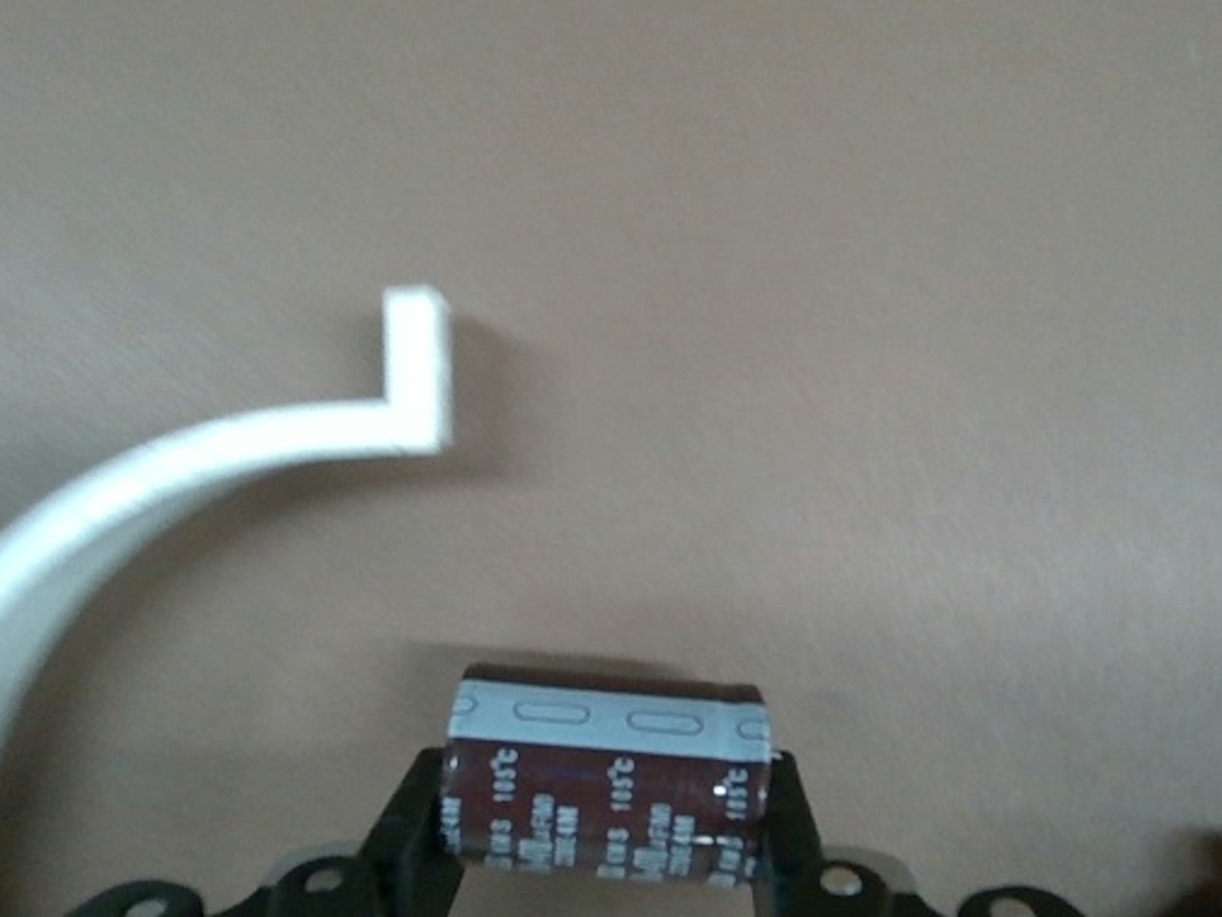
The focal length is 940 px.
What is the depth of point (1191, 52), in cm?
18.3
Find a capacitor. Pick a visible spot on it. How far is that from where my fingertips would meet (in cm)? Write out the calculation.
Where the fingertips would meet: at (604, 834), depth ≈ 16.4 cm
Capacitor: at (601, 777), depth ≈ 12.8 cm
Forward = object depth − fingertip depth = 12.8 − 16.4 = -3.6 cm
Right of the fingertips ≈ 0.2 cm
Down from the fingertips ≈ -2.2 cm
Total distance = √(forward² + right² + down²) = √((-3.6)² + 0.2² + (-2.2)²) = 4.2 cm
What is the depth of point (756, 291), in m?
0.174
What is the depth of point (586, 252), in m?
0.171
